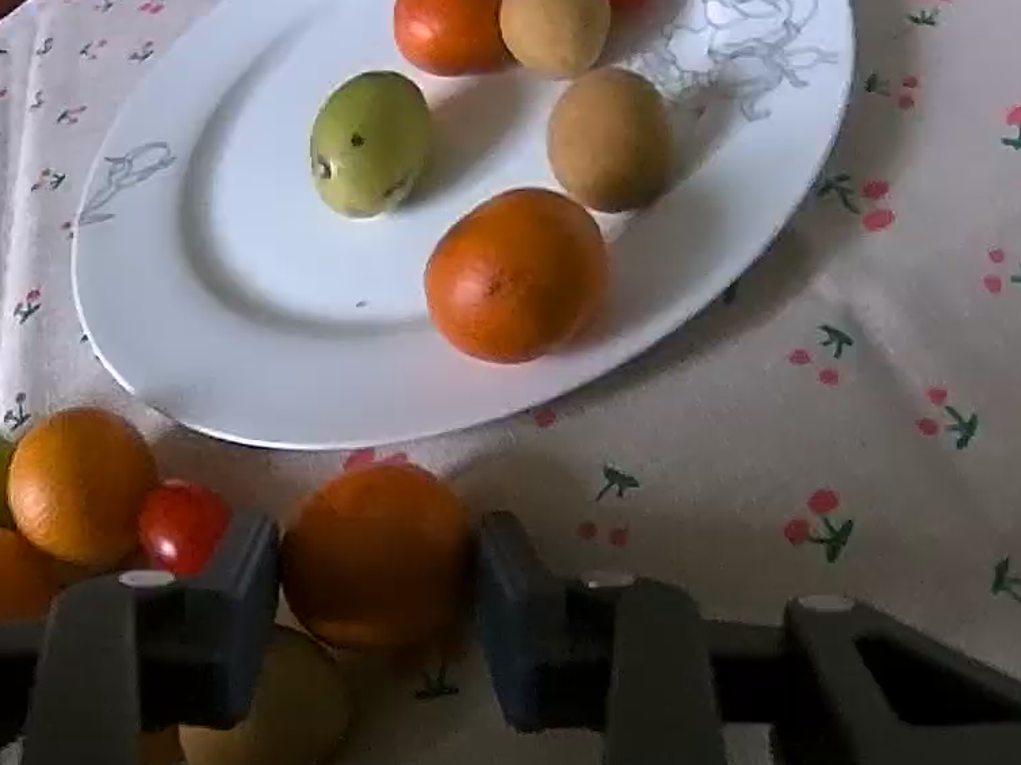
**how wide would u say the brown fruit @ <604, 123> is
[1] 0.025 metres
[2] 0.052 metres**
[1]

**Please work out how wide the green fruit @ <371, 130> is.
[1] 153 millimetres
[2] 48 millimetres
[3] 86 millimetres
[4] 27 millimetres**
[4]

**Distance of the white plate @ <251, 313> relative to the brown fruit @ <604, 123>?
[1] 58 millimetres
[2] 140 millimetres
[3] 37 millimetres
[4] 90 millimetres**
[4]

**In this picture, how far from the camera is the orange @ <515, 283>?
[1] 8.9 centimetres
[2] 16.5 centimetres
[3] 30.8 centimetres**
[2]

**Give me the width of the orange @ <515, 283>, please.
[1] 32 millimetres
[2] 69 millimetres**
[1]

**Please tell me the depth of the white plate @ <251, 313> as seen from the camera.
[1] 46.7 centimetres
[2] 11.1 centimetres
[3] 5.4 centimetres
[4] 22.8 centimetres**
[4]

